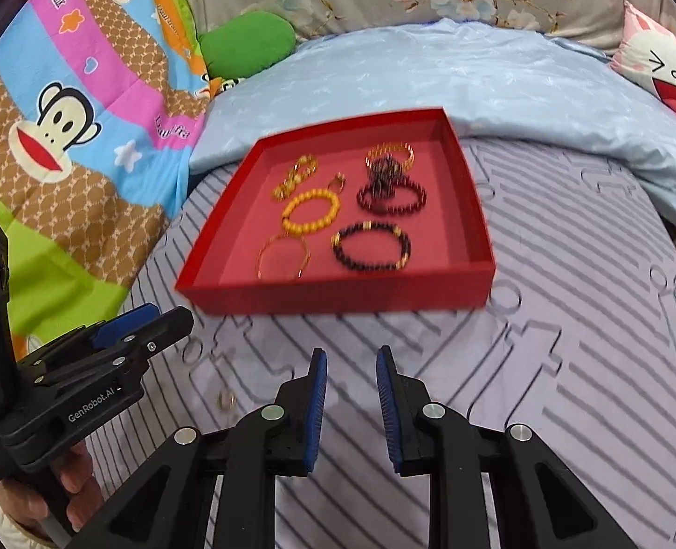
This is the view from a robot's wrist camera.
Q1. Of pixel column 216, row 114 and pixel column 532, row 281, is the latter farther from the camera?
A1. no

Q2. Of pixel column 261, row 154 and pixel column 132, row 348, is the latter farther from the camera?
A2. no

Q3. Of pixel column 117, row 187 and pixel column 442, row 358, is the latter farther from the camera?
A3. no

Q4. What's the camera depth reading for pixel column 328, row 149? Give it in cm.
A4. 35.5 centimetres

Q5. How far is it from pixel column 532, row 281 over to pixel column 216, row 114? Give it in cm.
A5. 67.0 centimetres

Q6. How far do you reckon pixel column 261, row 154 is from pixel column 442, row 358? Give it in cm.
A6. 33.3 centimetres

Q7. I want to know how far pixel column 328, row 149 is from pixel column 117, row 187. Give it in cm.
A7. 36.3 centimetres

